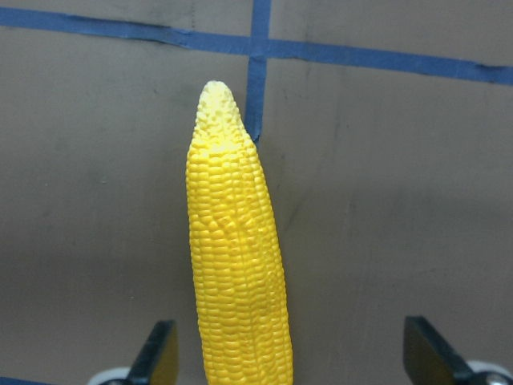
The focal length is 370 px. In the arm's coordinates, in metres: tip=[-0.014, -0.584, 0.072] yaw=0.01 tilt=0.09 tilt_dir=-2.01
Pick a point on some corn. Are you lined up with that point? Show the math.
Corn: pixel (239, 281)
Spot straight below the gripper: (284, 284)
Gap right in the picture: about -0.024 m
Gap up in the picture: about 0.008 m
Picture right, in the arm's axes = (cos(yaw), sin(yaw)) = (cos(0.01), sin(0.01)) = (1.000, 0.010)
Picture up, in the arm's axes = (-sin(yaw), cos(yaw)) = (-0.010, 1.000)
Move = gap right * picture right + gap up * picture up = -0.024 * (1.000, 0.010) + 0.008 * (-0.010, 1.000) = (-0.024, 0.008) m
New position = tip + move = (-0.014, -0.584) + (-0.024, 0.008) = (-0.038, -0.576) m
Distance to move = sqrt((-0.024)^2 + 0.008^2) = 0.025 m
Lined up (within 0.02 m)? 0.025 >= 0.02, so no
